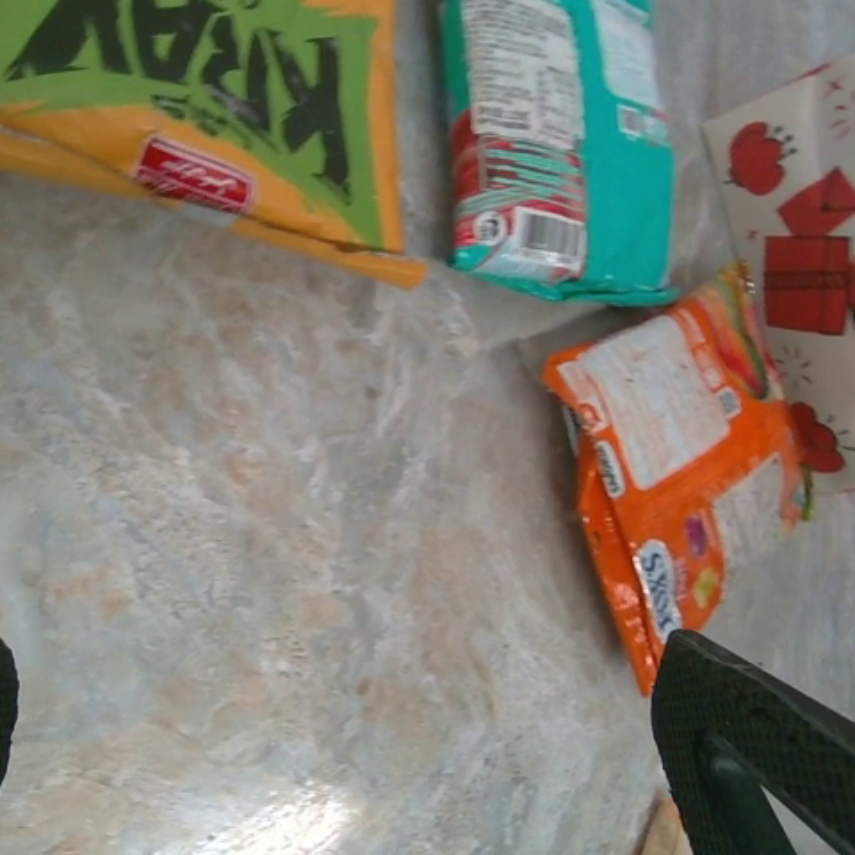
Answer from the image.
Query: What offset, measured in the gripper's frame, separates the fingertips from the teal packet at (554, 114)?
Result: Right by 0.081 m, up by 0.059 m and forward by 0.208 m
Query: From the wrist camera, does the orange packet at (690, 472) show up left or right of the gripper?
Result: Right
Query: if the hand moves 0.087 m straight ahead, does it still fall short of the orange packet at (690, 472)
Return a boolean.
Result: True
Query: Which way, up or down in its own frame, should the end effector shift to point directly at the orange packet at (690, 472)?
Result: Down
